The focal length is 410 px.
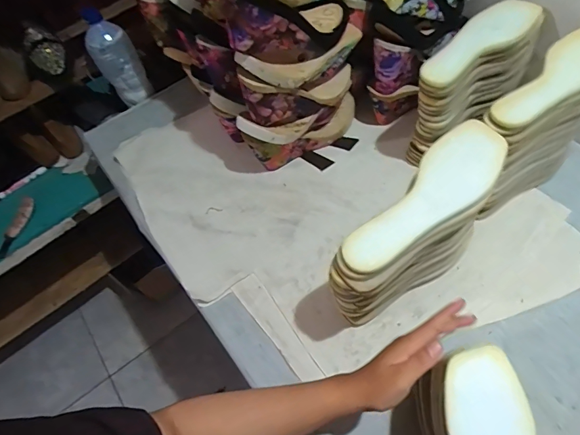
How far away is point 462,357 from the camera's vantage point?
1.330 feet

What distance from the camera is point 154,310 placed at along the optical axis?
138.6 centimetres

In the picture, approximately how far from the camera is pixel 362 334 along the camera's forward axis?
1.913 ft

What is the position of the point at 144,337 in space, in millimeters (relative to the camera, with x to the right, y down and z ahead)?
(-474, 392, 1392)

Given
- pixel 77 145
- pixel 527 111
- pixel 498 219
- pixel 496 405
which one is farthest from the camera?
pixel 77 145

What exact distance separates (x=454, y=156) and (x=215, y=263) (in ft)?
1.308

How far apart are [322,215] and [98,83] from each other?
0.614m

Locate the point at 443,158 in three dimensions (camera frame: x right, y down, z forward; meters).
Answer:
(0.175, -0.067, 0.455)

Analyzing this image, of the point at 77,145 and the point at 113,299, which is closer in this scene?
the point at 77,145

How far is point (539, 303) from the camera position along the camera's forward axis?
0.564 m

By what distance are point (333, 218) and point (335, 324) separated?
0.579ft

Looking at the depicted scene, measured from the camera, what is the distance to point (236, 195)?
73.9 centimetres

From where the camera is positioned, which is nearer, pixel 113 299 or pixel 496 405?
pixel 496 405

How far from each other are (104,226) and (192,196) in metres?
0.711

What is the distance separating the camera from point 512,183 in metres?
0.624

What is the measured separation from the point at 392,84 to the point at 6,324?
1259 millimetres

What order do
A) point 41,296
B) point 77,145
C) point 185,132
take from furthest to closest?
point 41,296, point 77,145, point 185,132

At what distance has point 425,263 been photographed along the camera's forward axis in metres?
0.539

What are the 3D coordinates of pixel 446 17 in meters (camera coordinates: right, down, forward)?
(0.264, -0.338, 0.674)

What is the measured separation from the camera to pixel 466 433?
373 mm

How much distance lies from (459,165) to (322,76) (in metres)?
0.322

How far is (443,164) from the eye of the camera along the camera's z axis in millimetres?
452

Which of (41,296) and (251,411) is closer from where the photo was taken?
(251,411)
